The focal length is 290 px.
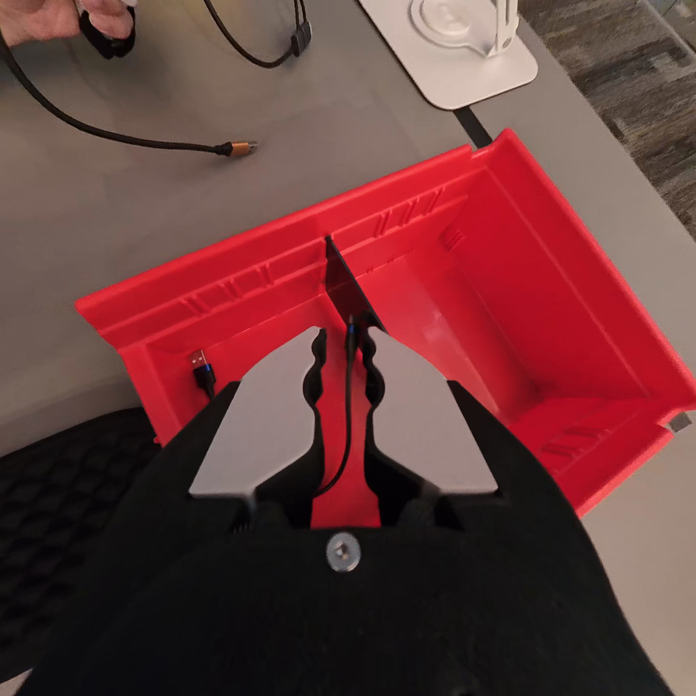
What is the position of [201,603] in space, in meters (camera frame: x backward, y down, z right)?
(-0.044, 0.039, -0.022)

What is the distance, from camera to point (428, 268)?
0.926 feet

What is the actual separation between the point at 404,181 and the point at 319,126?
0.19 m

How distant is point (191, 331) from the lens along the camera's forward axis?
0.662 feet

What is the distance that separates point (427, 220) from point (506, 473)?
0.23 metres

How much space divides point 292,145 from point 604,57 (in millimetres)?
2252

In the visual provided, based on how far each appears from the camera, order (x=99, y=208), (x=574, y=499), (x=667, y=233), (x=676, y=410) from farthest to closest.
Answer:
(x=667, y=233) > (x=99, y=208) > (x=676, y=410) > (x=574, y=499)

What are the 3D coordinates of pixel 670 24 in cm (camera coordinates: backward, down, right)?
(-164.5, -182.1, 181.5)

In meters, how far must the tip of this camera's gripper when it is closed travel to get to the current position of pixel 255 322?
0.12

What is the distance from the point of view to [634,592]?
245 mm

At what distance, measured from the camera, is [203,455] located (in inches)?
2.81

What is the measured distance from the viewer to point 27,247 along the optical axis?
0.788ft

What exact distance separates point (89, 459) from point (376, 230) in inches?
10.01

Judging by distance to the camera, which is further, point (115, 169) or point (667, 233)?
point (667, 233)

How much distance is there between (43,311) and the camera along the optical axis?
231mm

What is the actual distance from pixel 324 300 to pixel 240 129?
19.6 cm

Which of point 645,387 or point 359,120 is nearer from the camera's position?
point 645,387

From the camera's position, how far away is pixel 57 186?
25.4 cm

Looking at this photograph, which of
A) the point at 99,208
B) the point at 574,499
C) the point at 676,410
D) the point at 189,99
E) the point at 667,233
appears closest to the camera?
the point at 574,499

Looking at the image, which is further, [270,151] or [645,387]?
[270,151]

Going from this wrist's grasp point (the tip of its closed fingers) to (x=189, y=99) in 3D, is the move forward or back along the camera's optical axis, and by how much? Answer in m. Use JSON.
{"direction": "forward", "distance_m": 0.144}

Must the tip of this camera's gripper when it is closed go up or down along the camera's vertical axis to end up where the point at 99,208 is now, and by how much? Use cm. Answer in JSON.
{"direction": "up", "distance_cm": 11.5}

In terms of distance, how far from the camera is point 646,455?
0.16 metres

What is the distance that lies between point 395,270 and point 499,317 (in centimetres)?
10.7

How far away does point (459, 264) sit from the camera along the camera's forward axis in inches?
11.31

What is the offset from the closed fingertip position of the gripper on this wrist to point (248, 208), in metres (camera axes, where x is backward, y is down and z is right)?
(-0.128, -0.124, -0.092)

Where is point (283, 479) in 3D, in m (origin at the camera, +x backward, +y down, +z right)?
(-0.067, 0.030, -0.015)
